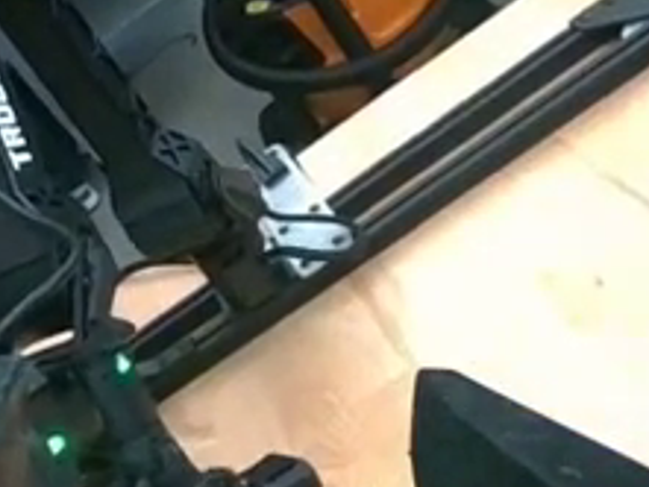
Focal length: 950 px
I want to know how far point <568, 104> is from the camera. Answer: Approximately 74.0cm
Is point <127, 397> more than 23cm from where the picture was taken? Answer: Yes
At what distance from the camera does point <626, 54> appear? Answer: Approximately 73.8cm
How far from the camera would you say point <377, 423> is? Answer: Approximately 63.0cm
